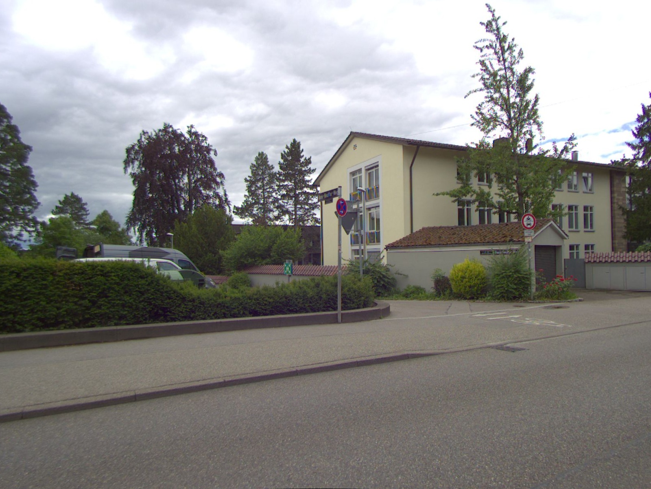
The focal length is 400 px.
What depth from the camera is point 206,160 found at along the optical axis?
183ft

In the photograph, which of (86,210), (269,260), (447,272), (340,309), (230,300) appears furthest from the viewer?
(86,210)

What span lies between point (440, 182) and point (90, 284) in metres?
22.8

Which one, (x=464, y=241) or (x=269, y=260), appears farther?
(x=269, y=260)

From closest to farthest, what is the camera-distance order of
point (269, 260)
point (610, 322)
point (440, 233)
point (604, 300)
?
point (610, 322), point (604, 300), point (440, 233), point (269, 260)

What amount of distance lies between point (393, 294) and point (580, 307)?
7393 millimetres

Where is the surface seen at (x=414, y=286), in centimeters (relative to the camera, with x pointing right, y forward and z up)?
(408, 1827, -183)

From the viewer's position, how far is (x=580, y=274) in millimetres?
19865

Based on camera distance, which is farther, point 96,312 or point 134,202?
point 134,202

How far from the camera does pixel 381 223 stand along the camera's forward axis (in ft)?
88.3

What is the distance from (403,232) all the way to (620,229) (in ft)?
51.4

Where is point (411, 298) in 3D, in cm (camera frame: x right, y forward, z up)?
(351, 1634, -213)

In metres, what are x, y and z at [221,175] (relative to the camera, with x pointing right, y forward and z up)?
(-15.12, 58.30, 9.72)

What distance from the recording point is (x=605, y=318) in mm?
10477

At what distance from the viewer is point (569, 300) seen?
13.9m

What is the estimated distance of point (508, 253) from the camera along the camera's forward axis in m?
15.8

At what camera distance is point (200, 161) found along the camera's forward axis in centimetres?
5815

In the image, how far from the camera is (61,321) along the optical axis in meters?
6.99

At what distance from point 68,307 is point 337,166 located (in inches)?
1062

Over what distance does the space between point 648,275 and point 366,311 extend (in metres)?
15.8

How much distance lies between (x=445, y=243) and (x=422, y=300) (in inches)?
149

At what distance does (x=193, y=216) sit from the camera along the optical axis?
38.8 m

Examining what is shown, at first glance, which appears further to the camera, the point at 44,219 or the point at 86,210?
the point at 86,210
